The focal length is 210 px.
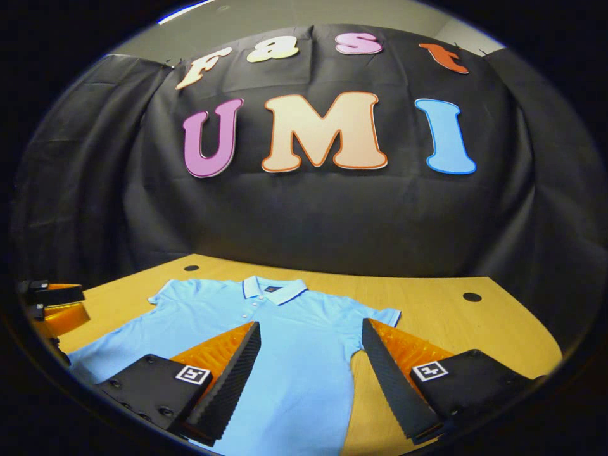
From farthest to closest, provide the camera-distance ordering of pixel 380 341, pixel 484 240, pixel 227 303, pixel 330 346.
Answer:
pixel 484 240, pixel 227 303, pixel 330 346, pixel 380 341

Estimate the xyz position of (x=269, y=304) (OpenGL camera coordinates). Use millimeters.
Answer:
(-77, -189, -408)

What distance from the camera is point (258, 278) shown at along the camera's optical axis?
0.545m

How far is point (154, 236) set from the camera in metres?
0.733

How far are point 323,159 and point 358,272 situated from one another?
394mm

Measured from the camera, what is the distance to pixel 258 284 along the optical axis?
0.505 meters

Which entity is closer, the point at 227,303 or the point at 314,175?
the point at 227,303

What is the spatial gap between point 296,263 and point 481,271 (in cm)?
65.0

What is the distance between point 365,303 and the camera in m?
0.412

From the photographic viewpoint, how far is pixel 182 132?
0.609 m

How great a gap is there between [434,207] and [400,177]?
5.53 inches

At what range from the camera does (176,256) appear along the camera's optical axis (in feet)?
2.384

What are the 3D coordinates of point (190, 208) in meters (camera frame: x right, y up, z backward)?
(-0.424, 0.087, -0.669)

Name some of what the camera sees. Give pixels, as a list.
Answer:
- wooden table [477, 323]

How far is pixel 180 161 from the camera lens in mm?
633

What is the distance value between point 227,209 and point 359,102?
57.9cm

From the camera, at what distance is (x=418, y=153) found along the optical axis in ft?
1.555

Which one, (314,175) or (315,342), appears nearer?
(315,342)
